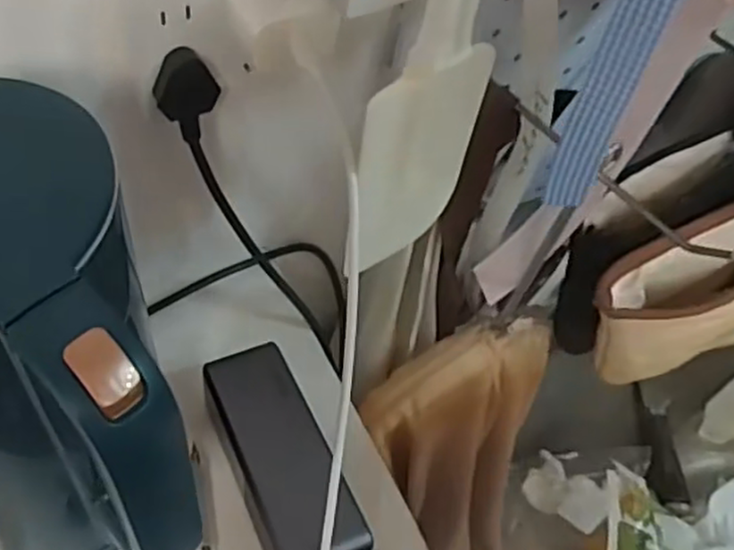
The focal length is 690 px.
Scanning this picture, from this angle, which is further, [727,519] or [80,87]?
[727,519]

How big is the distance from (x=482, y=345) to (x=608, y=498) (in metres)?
0.248

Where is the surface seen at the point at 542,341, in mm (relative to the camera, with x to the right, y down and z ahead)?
(120, 48, 564)

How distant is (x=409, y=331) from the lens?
52.8cm

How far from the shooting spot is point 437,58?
0.882 ft

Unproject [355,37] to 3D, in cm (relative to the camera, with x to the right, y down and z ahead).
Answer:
(-0.8, -11.4, 33.5)

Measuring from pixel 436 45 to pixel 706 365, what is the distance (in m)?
0.740

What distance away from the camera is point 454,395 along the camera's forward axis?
0.516 meters

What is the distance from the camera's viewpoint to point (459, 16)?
0.869ft

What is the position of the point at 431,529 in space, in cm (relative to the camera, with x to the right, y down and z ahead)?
(4.6, 21.2, 61.7)

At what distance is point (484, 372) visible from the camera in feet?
1.665

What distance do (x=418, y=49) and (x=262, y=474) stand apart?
0.231 metres

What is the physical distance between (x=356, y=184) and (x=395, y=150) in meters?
0.021

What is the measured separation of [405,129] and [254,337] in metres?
0.255

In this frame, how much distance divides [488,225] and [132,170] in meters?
0.236

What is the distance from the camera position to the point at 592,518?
0.659 m

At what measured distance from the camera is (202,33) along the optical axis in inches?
13.25

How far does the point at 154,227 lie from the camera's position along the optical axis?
1.553 feet

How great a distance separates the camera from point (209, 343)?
1.587 feet
